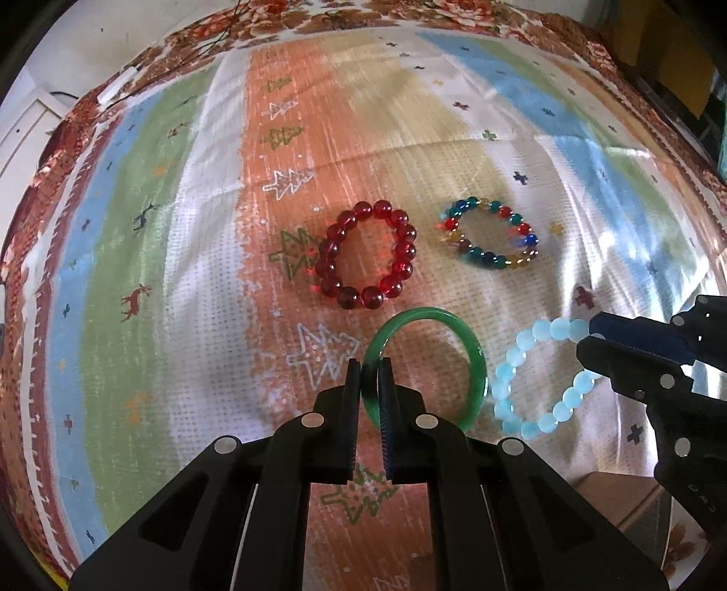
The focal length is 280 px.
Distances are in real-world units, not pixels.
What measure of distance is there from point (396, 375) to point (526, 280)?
0.109 m

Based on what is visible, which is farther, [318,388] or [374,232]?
[374,232]

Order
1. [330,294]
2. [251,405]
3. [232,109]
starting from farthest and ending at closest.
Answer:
[232,109] > [330,294] > [251,405]

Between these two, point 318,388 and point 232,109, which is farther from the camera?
point 232,109

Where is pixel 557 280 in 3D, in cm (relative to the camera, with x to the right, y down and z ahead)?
(13.6, -1.4, 16.7)

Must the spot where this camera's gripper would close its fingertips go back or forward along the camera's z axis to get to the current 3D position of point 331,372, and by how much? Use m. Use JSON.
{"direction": "forward", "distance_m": 0.020}

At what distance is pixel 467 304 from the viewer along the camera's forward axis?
164 mm

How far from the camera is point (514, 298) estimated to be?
0.165 metres

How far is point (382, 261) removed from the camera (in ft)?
0.573

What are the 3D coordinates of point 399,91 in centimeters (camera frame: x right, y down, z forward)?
(3.4, -23.5, 24.9)

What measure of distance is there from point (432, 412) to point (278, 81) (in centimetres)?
40.4

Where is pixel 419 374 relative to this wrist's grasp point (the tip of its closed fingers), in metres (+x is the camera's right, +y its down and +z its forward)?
(0.029, 0.007, 0.019)

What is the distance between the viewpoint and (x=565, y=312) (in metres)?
0.160

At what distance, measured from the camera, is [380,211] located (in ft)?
0.602

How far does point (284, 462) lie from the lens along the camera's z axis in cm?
6.1

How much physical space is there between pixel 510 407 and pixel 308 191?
201mm

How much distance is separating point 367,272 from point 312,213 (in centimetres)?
6.1

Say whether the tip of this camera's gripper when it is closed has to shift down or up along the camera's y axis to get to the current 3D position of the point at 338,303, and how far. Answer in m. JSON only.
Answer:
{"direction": "up", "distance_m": 0.033}

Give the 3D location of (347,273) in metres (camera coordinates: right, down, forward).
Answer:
(-0.013, -0.016, 0.172)

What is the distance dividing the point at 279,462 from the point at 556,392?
16.3 cm

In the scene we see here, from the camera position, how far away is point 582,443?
12.3 cm

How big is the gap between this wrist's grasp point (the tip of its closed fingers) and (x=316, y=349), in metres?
0.038

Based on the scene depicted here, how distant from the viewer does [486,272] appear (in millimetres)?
171

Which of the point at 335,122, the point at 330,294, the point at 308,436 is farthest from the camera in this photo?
the point at 335,122

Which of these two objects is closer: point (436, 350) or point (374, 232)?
point (436, 350)

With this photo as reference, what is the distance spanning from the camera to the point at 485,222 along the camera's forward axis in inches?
7.25

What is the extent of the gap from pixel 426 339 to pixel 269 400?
96mm
